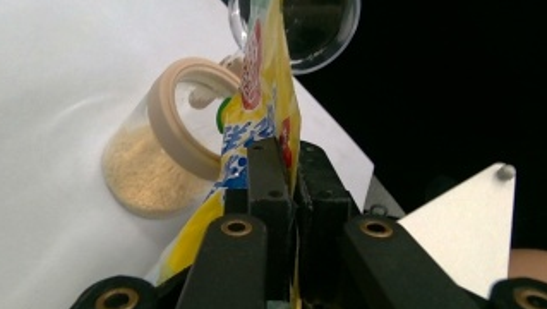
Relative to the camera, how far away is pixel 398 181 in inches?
61.62

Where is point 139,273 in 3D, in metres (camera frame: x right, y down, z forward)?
(-0.092, 0.082, 0.247)

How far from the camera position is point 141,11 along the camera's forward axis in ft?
1.164

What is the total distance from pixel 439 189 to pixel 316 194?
41.4 cm

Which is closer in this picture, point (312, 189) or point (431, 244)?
point (312, 189)

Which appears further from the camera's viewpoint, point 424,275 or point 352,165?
point 352,165

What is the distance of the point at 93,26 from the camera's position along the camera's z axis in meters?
0.307

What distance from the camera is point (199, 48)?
38.8 centimetres

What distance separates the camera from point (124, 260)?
243 mm

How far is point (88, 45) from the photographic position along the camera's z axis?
29.7 cm

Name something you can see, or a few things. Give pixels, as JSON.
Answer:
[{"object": "thin pouch", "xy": [259, 88]}]

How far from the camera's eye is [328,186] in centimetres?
8.8

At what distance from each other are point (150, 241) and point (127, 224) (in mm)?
20

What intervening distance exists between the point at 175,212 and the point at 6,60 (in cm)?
15.9

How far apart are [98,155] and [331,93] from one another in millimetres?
1173

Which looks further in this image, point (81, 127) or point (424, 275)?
point (81, 127)

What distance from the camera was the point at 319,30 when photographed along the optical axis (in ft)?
0.806

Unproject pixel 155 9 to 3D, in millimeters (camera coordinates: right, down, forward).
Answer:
(-119, -145, 368)
